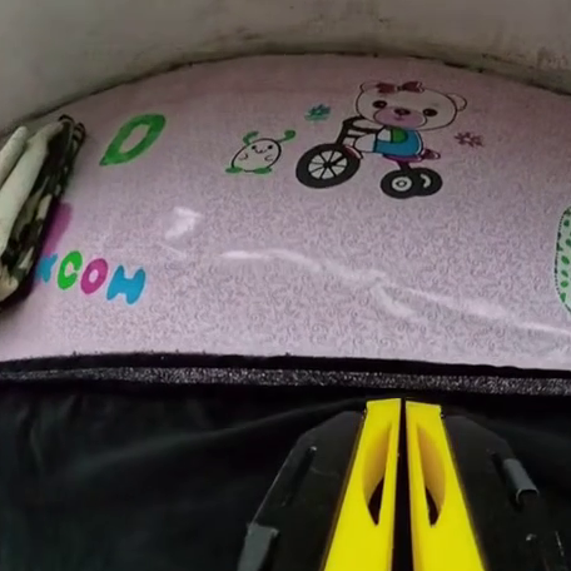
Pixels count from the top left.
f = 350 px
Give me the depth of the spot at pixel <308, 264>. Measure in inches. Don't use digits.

thirteen inches

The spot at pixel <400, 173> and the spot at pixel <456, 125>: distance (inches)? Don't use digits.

four inches

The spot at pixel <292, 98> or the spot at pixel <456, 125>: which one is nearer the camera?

the spot at pixel <456, 125>

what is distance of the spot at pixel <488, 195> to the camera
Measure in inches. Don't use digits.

twelve inches

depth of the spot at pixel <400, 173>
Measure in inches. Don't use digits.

thirteen inches

